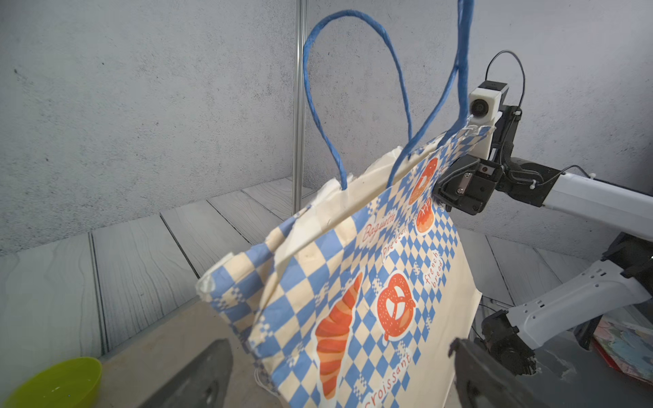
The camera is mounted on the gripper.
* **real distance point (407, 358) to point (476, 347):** 0.167 m
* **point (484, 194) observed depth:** 0.316 m
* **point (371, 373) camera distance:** 0.185 m
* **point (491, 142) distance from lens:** 0.359 m
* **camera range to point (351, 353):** 0.175 m
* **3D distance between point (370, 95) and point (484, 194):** 0.562 m
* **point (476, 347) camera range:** 0.087 m
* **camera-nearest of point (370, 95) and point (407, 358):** Point (407, 358)
